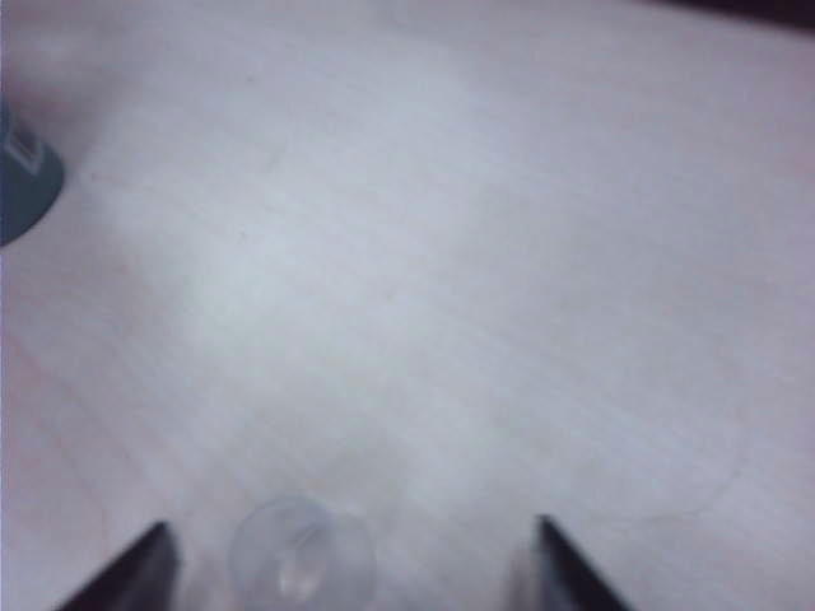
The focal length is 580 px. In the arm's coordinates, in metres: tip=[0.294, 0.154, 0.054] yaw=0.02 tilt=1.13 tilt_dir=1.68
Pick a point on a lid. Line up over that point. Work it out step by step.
Lid: pixel (302, 565)
Spot straight below the gripper: (398, 560)
Gap right in the picture ≈ -0.021 m
Gap up in the picture ≈ -0.001 m
Picture right, in the arm's axes = (cos(yaw), sin(yaw)) = (cos(0.02), sin(0.02)) = (1.000, 0.020)
Picture up, in the arm's axes = (-sin(yaw), cos(yaw)) = (-0.020, 1.000)
Move = gap right × picture right + gap up × picture up = -0.021 × (1.000, 0.020) + (-0.001) × (-0.020, 1.000) = (-0.021, -0.001) m
New position = tip + move = (0.294, 0.154) + (-0.021, -0.001) = (0.273, 0.153) m
Distance to move = √((-0.021)² + (-0.001)²) = 0.021 m
Lined up already (within 0.02 m)? 0.021 ≥ 0.02, so no
